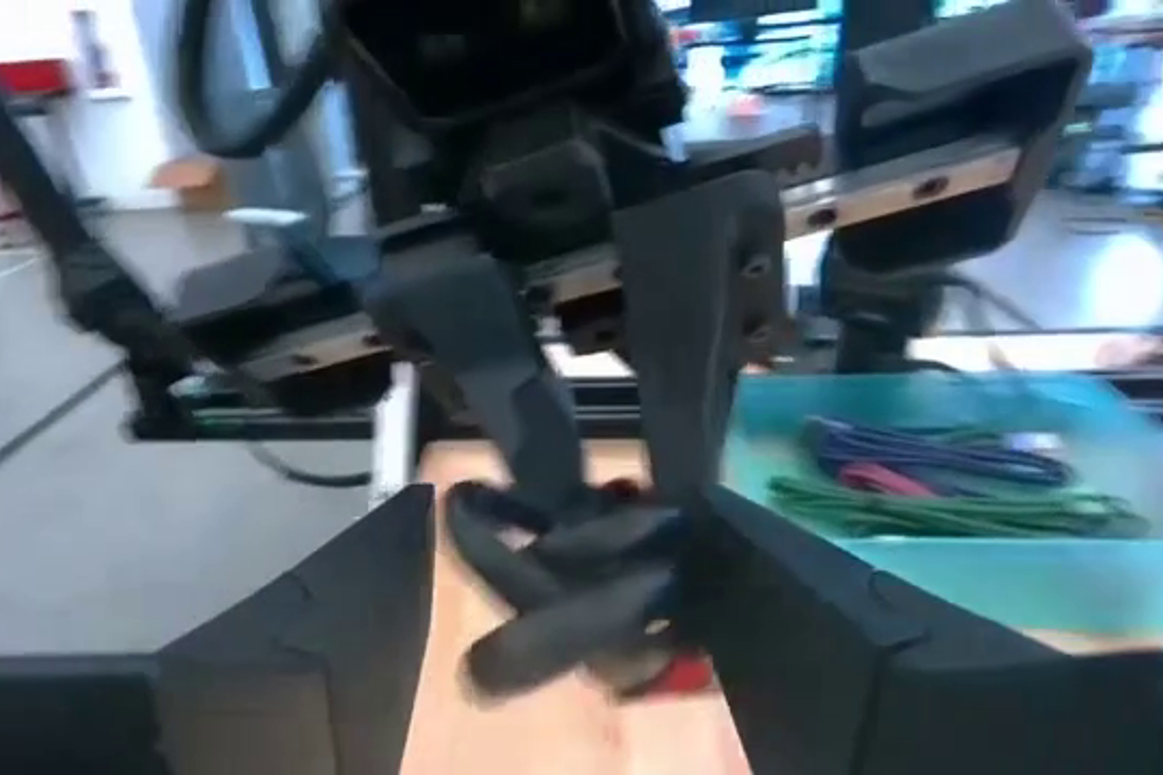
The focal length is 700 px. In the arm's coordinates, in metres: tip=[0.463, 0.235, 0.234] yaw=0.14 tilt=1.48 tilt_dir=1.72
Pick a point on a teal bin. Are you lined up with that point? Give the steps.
Teal bin: pixel (1077, 584)
Going straight down, the gripper lands at: (571, 550)
Offset right in the image ≈ 0.267 m
Offset up in the image ≈ 0.190 m, after correcting for the viewing angle (in raw pixels, the point is below the landing spot)
Image right, in the arm's axes = (cos(yaw), sin(yaw)) = (cos(0.14), sin(0.14)) = (0.990, 0.140)
Image up, in the arm's axes = (-sin(yaw), cos(yaw)) = (-0.140, 0.990)
Move = offset right * image right + offset up * image up = 0.267 * (0.990, 0.140) + 0.190 * (-0.140, 0.990) = (0.238, 0.225) m
New position = tip + move = (0.463, 0.235) + (0.238, 0.225) = (0.701, 0.460) m
Distance to move = sqrt(0.238^2 + 0.225^2) = 0.328 m
Lined up (within 0.02 m)? 0.328 >= 0.02, so no
